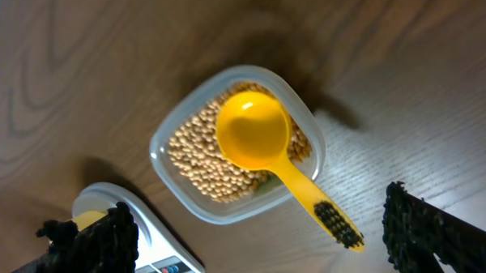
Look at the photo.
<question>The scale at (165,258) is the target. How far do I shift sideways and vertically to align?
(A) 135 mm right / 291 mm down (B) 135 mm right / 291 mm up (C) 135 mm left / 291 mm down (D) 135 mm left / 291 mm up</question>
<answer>(C)</answer>
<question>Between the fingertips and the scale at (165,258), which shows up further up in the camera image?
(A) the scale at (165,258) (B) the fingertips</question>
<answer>(B)</answer>
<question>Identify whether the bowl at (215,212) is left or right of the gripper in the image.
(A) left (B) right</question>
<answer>(A)</answer>
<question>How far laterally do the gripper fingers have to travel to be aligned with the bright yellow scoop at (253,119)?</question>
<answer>2 mm right</answer>
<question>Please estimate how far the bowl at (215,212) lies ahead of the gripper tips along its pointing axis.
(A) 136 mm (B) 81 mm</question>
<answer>(A)</answer>
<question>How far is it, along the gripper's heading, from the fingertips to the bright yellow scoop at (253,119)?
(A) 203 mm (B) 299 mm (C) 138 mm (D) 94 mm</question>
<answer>(C)</answer>
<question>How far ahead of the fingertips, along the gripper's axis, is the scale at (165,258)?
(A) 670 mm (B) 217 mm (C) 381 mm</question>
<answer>(B)</answer>
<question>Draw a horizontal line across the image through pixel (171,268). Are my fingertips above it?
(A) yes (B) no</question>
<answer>(A)</answer>
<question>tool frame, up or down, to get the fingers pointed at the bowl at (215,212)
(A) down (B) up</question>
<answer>(A)</answer>
